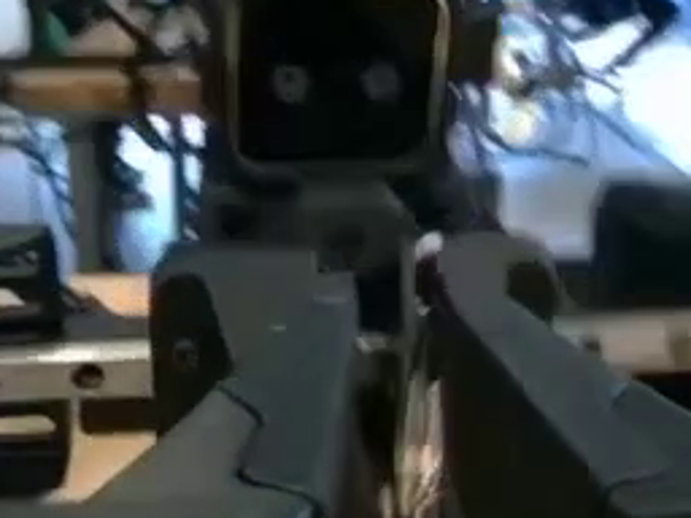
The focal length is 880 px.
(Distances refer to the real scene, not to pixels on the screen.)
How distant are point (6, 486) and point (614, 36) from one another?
451.1 cm

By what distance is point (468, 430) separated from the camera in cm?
9.2

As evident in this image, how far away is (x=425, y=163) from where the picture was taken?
19.1 centimetres

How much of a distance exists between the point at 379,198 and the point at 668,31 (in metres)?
4.568

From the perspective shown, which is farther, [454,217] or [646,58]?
[646,58]

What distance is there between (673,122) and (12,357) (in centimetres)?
438.8

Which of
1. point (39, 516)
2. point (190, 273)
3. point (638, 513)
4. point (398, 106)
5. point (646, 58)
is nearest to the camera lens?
point (39, 516)

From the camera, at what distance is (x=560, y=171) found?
358.5cm

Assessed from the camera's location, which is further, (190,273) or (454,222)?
(454,222)

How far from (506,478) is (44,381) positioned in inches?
4.48

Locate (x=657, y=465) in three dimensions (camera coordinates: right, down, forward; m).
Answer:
(0.022, 0.014, 0.065)

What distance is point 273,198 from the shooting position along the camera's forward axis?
0.615 feet

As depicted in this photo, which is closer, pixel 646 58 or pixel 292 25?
pixel 292 25

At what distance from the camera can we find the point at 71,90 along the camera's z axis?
1535 mm

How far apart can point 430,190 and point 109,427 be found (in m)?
0.083

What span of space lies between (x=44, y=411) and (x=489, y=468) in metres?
0.119

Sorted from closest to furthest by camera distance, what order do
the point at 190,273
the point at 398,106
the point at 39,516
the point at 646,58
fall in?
1. the point at 39,516
2. the point at 190,273
3. the point at 398,106
4. the point at 646,58

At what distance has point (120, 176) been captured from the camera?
1706mm

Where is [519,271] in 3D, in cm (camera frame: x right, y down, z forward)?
(3.1, 0.2, 15.8)

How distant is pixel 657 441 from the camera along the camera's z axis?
0.068 meters

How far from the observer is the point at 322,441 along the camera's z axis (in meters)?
0.068

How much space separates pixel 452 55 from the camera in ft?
0.585

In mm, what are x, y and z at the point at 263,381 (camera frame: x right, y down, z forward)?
(-7, 10, 77)
